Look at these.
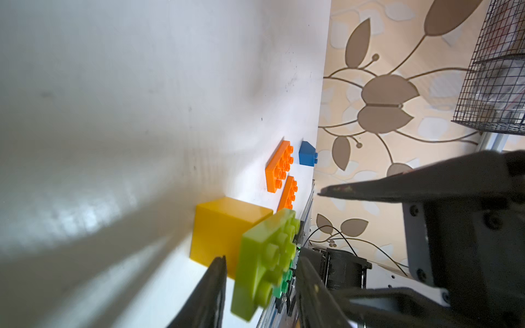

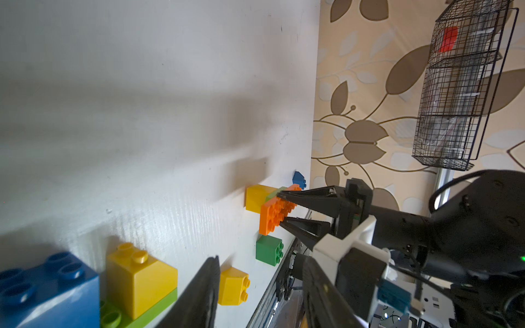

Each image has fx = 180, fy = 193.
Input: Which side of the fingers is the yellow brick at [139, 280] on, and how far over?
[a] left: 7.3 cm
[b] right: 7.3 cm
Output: [a] left: 7.3 cm
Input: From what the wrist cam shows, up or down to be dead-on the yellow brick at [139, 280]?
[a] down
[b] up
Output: [a] down
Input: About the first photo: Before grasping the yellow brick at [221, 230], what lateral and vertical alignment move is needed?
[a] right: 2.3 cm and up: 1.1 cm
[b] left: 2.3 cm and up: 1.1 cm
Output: [b] left: 2.3 cm and up: 1.1 cm
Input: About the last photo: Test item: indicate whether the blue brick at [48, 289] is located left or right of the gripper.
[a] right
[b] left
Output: [b] left
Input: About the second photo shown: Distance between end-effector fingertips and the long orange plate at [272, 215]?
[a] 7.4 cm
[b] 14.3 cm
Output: [b] 14.3 cm
